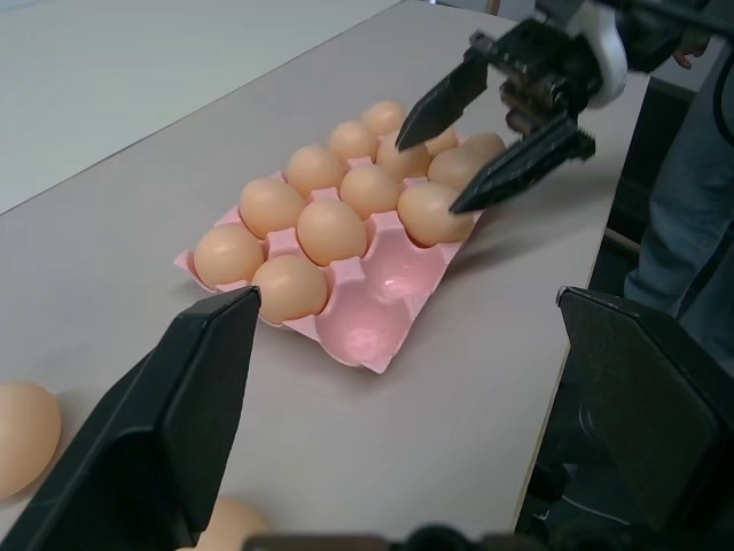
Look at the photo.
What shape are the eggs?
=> They are rounded ovals.
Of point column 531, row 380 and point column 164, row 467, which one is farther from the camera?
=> point column 531, row 380
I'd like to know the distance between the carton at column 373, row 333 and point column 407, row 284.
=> 4.0 centimeters
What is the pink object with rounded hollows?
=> An egg tray
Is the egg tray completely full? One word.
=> No
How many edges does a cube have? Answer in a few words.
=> Twelve edges
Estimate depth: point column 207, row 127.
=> 40.0 centimeters
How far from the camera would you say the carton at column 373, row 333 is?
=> 25.1 centimeters
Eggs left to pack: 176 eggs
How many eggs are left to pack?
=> There are 176 eggs left to pack.
